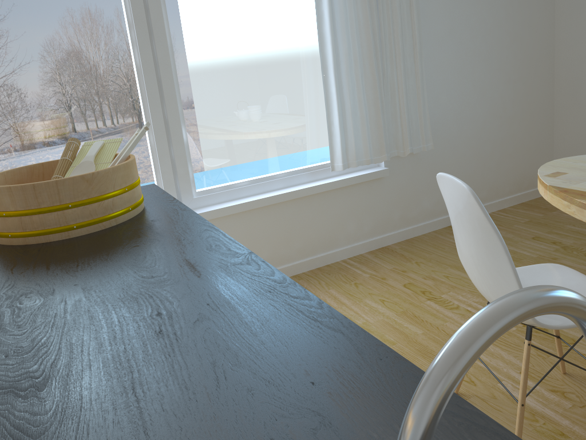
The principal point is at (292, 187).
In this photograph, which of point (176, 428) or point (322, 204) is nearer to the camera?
point (176, 428)

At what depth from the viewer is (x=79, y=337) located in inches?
27.1

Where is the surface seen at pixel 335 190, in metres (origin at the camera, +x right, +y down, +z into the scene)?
(0.27, 0.02, 3.22)

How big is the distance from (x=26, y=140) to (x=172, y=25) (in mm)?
937

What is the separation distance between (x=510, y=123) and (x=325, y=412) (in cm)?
380

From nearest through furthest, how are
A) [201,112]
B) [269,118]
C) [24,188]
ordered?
[24,188] < [201,112] < [269,118]

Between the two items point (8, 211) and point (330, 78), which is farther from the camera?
point (330, 78)

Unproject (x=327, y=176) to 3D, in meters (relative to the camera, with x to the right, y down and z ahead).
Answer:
(0.22, -0.07, 3.24)

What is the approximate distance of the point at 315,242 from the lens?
3208 millimetres

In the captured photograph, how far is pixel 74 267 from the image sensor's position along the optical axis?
0.96 m

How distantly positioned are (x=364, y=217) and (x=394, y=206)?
0.25m

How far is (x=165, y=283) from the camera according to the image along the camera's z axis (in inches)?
33.0

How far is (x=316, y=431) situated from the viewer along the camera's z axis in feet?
1.52

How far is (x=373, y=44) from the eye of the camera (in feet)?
10.0

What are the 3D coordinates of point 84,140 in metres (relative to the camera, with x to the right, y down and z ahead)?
(-1.06, -0.24, 2.58)

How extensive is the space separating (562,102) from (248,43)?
2.62 m

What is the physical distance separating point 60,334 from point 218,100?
2275 mm

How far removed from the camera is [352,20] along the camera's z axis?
296cm

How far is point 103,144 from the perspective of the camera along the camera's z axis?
1470 millimetres

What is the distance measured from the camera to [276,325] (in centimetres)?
66

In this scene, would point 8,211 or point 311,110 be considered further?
point 311,110

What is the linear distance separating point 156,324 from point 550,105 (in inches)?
161

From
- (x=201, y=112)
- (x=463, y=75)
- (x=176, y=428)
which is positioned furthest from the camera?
(x=463, y=75)
